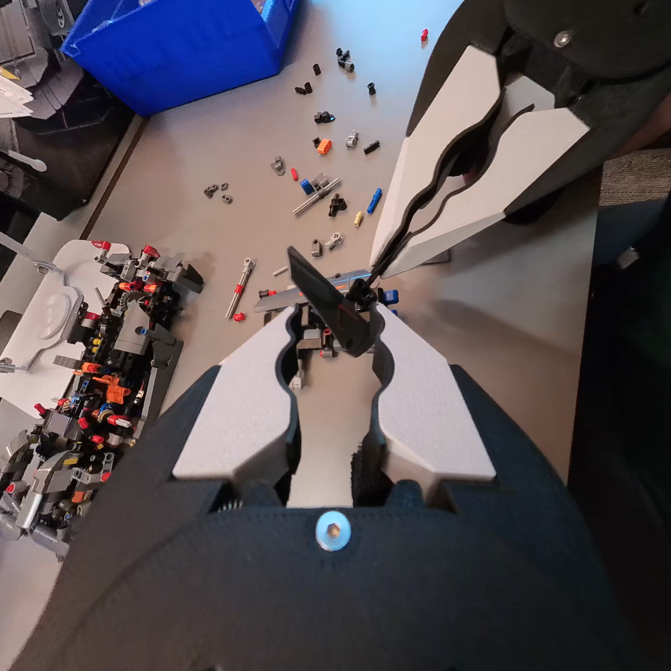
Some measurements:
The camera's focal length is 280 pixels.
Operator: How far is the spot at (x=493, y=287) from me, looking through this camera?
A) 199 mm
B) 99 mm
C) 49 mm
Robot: A
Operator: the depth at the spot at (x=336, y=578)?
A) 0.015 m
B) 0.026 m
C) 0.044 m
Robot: C
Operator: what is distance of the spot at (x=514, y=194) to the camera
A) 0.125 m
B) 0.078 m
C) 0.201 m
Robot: A
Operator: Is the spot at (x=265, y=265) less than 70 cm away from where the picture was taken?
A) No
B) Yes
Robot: B
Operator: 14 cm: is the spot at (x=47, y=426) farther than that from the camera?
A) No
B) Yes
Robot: B
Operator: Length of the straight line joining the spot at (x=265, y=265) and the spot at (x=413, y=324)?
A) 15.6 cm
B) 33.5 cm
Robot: A
